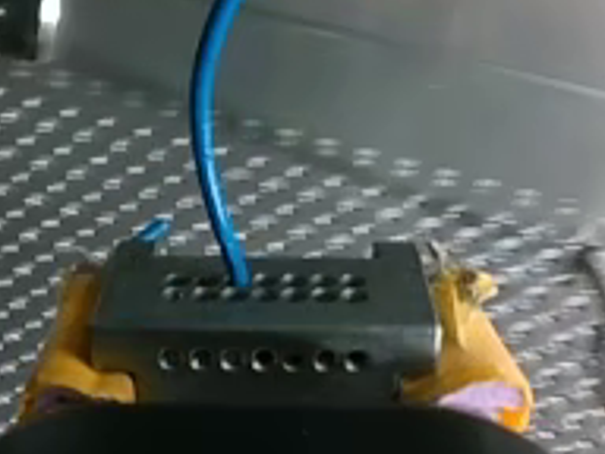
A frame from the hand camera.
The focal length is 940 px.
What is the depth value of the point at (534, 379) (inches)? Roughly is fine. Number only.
19

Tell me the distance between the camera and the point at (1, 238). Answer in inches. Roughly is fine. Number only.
20

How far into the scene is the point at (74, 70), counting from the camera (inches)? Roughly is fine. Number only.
18

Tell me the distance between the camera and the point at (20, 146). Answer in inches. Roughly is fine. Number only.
19

